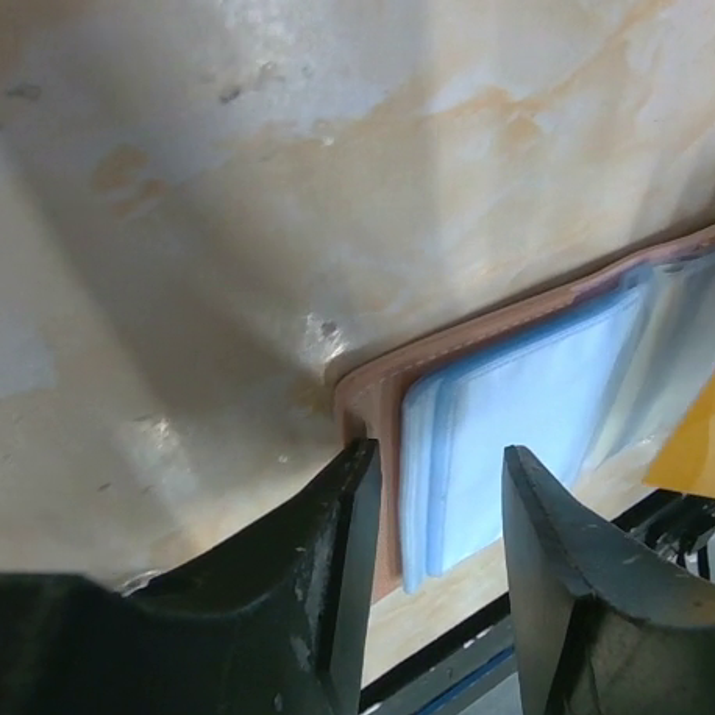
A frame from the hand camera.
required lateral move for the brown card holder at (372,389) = left
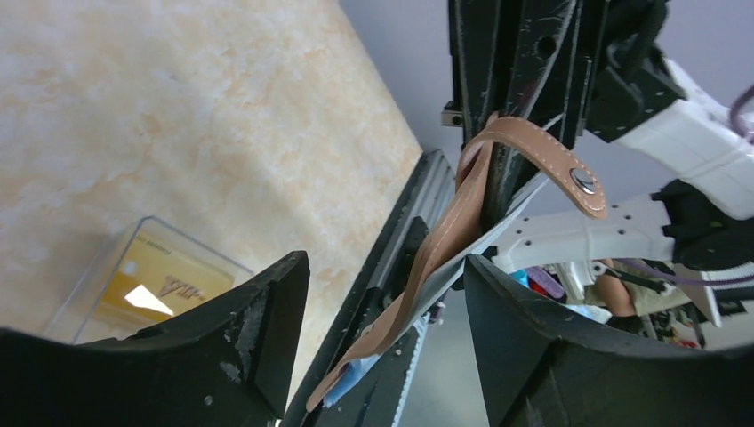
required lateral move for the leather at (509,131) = right
